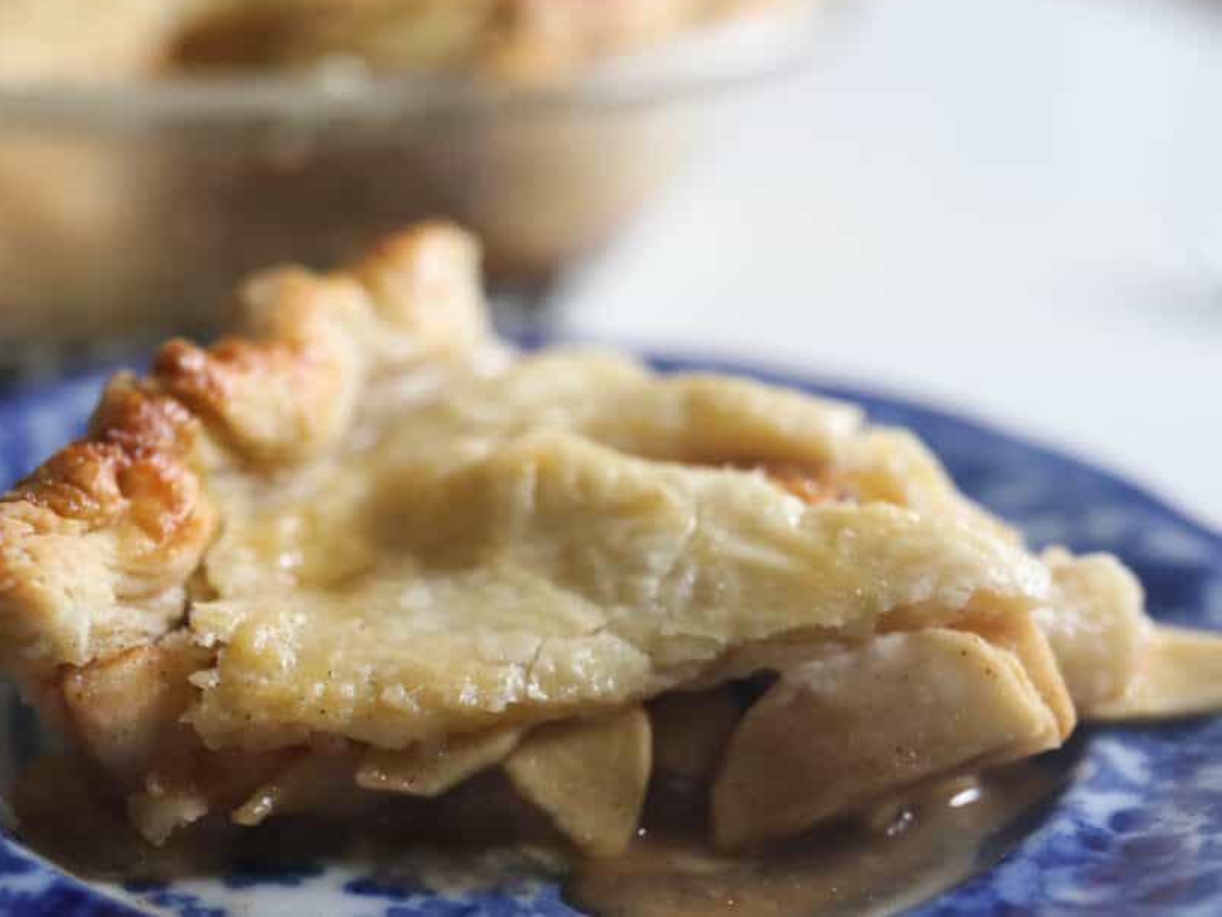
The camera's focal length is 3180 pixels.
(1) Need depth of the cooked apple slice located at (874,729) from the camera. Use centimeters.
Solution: 31.2 centimetres
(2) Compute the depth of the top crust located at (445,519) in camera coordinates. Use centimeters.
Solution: 33.1 centimetres
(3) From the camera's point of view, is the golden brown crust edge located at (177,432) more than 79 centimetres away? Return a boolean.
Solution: false
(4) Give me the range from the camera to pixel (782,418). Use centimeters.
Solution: 34.2 centimetres
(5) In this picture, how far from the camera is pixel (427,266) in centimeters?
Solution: 37.1 centimetres
